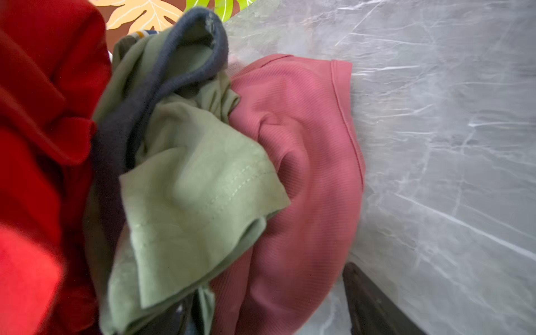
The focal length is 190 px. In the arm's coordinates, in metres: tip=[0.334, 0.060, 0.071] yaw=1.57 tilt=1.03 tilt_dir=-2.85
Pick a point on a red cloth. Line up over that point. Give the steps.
Red cloth: at (54, 60)
Going straight down, the gripper lands at: (279, 274)
Gap right in the image ≈ -0.061 m
Gap up in the image ≈ 0.078 m
Image right, in the arm's axes = (cos(yaw), sin(yaw)) = (cos(1.57), sin(1.57)) = (0.001, 1.000)
Image up, in the arm's axes = (-sin(yaw), cos(yaw)) = (-1.000, 0.001)
Move = gap right × image right + gap up × image up = -0.061 × (0.001, 1.000) + 0.078 × (-1.000, 0.001) = (-0.078, -0.061) m
Target = tip + move = (0.334, 0.060) + (-0.078, -0.061) = (0.256, -0.001) m
Length of the move = √((-0.078)² + (-0.061)²) = 0.099 m
Lined up before the move (within 0.02 m)? 0.099 ≥ 0.02, so no
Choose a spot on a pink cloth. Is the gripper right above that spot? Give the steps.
Pink cloth: at (291, 112)
Going straight down, the gripper lands at: (279, 274)
Gap right in the image ≈ 0.018 m
Gap up in the image ≈ 0.099 m
Image right, in the arm's axes = (cos(yaw), sin(yaw)) = (cos(1.57), sin(1.57)) = (0.001, 1.000)
Image up, in the arm's axes = (-sin(yaw), cos(yaw)) = (-1.000, 0.001)
Move = gap right × image right + gap up × image up = 0.018 × (0.001, 1.000) + 0.099 × (-1.000, 0.001) = (-0.099, 0.018) m
Target = tip + move = (0.334, 0.060) + (-0.099, 0.018) = (0.235, 0.078) m
Length of the move = √((-0.099)² + 0.018²) = 0.101 m
Lined up (within 0.02 m)? 0.101 ≥ 0.02, so no
